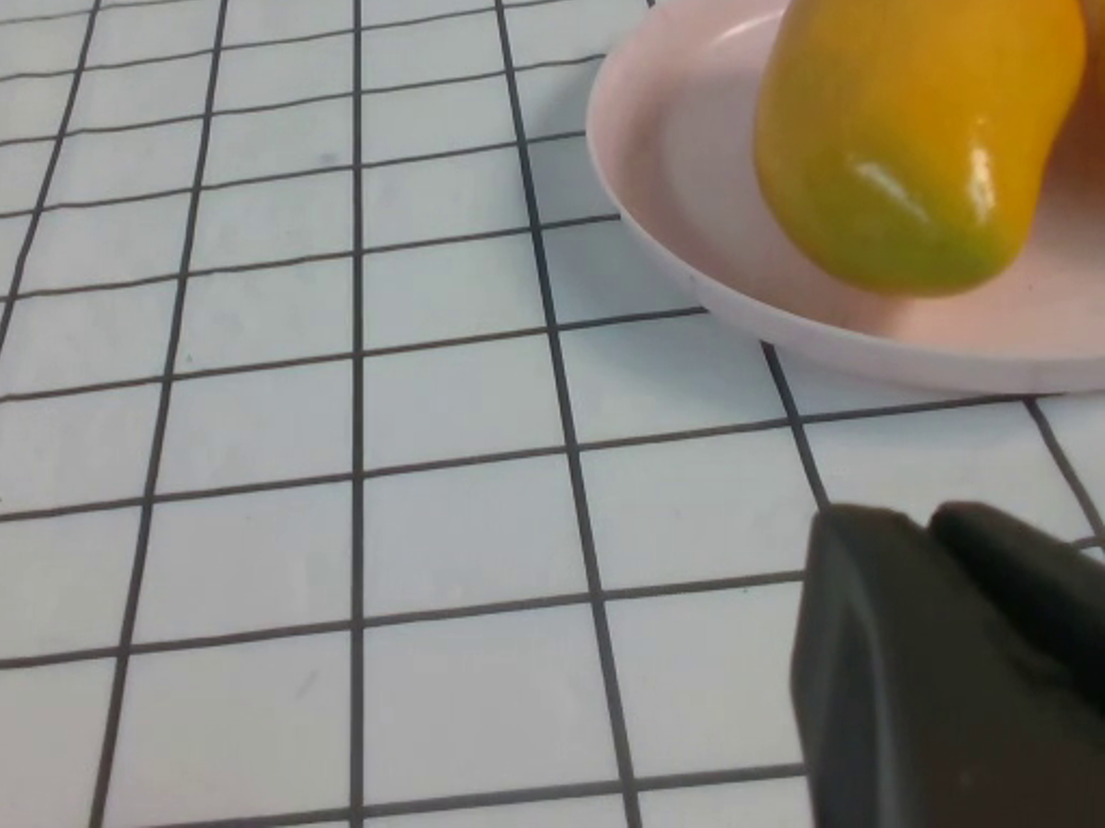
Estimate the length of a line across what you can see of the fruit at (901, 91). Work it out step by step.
Real span ≈ 6.1 cm
Opposite edges: (775, 48), (1051, 143)
Span in the image = √((1051 - 775)² + (143 - 48)²) = 292 px
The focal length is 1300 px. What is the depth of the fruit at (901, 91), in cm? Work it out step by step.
Depth = focal length · real span / span in the image = 1300 · 6.1 / 292 = 27.2 cm
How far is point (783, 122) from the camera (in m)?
0.283
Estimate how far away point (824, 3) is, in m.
0.291
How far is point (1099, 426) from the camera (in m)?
0.264
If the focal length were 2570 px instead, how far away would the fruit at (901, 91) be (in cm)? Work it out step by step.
Depth = focal length · real span / span in the image = 2570 · 6.1 / 292 = 53.7 cm
